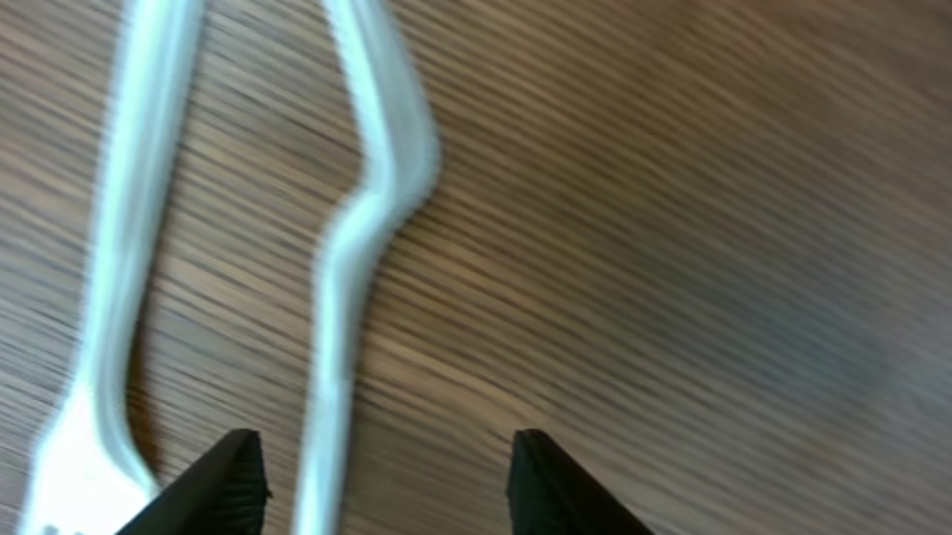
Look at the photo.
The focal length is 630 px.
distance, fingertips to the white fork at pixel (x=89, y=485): 7.9 centimeters
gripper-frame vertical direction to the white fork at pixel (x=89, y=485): down
